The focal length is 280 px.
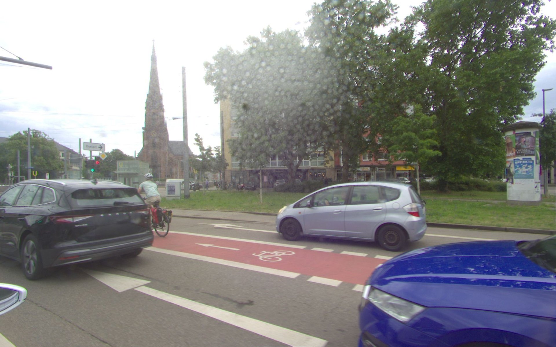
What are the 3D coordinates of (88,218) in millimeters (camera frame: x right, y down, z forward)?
(-2991, 602, 4482)

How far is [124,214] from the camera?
194 inches

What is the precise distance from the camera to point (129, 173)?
123 feet

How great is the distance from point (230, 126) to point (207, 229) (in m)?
43.0

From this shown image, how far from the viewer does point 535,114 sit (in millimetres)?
19724

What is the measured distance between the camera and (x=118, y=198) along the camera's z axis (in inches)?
226

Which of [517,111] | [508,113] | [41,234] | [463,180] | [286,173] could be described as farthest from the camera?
[286,173]

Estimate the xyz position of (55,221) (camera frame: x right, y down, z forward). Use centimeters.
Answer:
(-342, 63, 437)

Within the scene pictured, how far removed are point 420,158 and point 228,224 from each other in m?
9.19

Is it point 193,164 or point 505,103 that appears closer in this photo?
point 505,103

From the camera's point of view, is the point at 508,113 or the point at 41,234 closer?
the point at 41,234

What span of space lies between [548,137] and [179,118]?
1018 inches

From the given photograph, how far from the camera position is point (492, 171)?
71.5 feet

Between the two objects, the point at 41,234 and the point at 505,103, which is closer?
the point at 41,234

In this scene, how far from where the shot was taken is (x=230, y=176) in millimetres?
50679

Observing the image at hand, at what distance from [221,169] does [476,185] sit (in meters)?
28.7

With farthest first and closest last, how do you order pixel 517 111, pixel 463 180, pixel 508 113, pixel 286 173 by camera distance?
pixel 286 173 > pixel 463 180 > pixel 517 111 > pixel 508 113

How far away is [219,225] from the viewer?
10.5 meters

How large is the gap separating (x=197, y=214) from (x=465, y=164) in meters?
21.9

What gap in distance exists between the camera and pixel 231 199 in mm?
23562

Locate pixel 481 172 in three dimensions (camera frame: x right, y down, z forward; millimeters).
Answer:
(15295, -477, 21451)

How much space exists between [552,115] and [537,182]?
8.23 metres

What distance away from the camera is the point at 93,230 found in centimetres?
449
